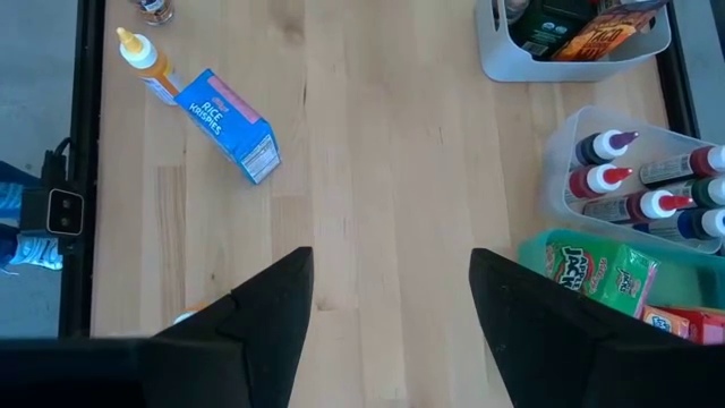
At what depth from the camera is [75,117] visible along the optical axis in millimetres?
410

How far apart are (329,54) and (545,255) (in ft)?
1.12

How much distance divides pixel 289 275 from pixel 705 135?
635mm

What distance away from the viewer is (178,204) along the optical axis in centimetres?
41.1

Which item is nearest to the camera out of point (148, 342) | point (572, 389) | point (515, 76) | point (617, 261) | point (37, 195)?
point (148, 342)

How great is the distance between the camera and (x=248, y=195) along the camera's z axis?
16.51 inches

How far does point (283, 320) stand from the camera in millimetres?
78

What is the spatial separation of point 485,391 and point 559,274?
156mm

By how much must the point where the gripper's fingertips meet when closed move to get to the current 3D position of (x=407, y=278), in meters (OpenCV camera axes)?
(0.043, 0.069, 0.313)

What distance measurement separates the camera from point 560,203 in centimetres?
39.3

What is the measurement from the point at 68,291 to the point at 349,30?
0.43 metres

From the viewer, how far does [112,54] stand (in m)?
0.43

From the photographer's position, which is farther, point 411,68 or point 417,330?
point 411,68

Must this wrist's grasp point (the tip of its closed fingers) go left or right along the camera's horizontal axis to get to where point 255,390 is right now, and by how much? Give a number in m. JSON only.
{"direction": "left", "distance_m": 0.029}

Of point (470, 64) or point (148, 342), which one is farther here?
point (470, 64)

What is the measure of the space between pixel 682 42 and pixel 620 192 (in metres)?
0.23

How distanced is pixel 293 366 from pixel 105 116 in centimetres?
45.3

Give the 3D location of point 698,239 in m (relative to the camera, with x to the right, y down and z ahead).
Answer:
(0.361, 0.041, 0.390)

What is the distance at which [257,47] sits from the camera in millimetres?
448

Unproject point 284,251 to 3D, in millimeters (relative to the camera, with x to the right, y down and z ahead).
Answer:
(-85, 56, 414)

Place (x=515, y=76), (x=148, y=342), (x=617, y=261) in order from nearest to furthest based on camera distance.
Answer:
(x=148, y=342), (x=617, y=261), (x=515, y=76)

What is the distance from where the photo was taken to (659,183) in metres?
0.45

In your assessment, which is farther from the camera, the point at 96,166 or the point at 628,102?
the point at 628,102

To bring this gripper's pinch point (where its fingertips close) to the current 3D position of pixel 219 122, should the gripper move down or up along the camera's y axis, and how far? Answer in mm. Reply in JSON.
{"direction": "up", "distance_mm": 83}

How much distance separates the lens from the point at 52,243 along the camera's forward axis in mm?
371

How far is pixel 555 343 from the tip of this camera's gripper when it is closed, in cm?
5.0

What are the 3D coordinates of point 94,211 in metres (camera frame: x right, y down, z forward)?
(-0.292, 0.011, 0.400)
